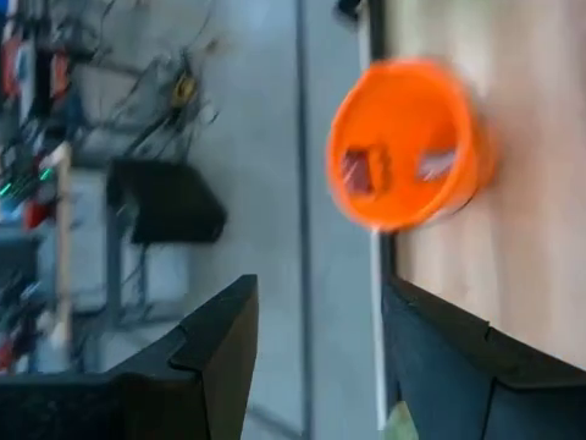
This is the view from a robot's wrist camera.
1. lateral delta fingertips to the orange basket at (404,146)
(in inches)
right: 5.4
2. Given the gripper's current pointing direction, how far ahead of the fingertips is the orange basket at (404,146) (inches)?
15.8
